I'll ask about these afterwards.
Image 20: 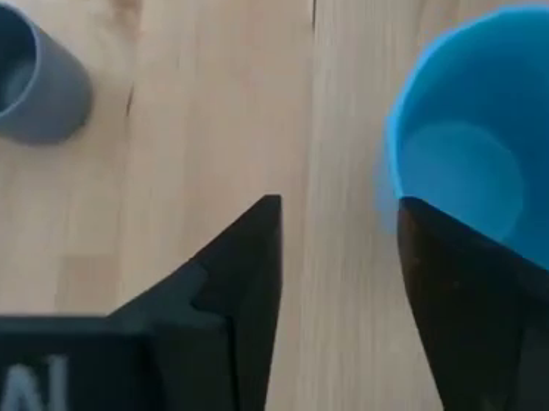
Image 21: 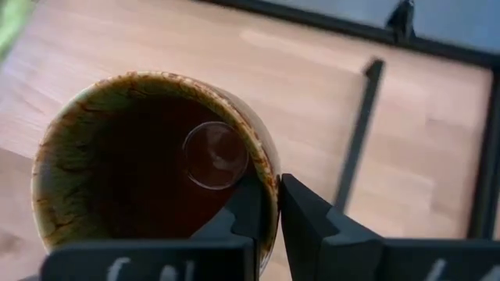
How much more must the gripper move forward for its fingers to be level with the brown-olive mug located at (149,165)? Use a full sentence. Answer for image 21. The brown-olive mug located at (149,165) lies ahead of the gripper tips, along the gripper axis, by 38 mm.
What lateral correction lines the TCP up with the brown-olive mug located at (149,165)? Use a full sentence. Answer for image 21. Measured left/right from the fingertips, the brown-olive mug located at (149,165) sits 70 mm to the left.
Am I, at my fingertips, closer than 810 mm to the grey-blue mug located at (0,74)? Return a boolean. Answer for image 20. true
